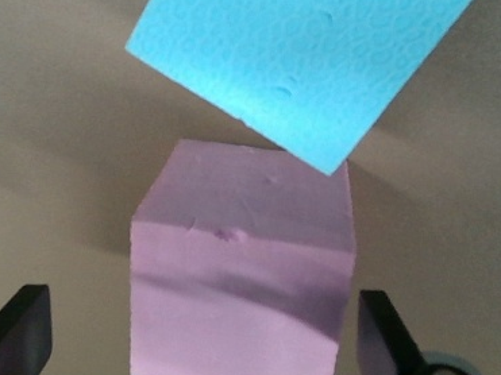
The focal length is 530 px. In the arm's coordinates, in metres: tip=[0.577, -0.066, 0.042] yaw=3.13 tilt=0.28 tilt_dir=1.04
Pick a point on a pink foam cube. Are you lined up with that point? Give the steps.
Pink foam cube: pixel (242, 282)
Where the gripper would land: (204, 316)
Gap right in the image ≈ 0.014 m
Gap up in the image ≈ 0.021 m
Image right, in the arm's axes = (cos(yaw), sin(yaw)) = (cos(3.13), sin(3.13)) = (-1.000, 0.012)
Image up, in the arm's axes = (-sin(yaw), cos(yaw)) = (-0.012, -1.000)
Move = gap right × image right + gap up × image up = 0.014 × (-1.000, 0.012) + 0.021 × (-0.012, -1.000) = (-0.014, -0.021) m
New position = tip + move = (0.577, -0.066) + (-0.014, -0.021) = (0.563, -0.087) m
Length of the move = √((-0.014)² + (-0.021)²) = 0.025 m
Lined up (within 0.02 m)? 0.025 ≥ 0.02, so no
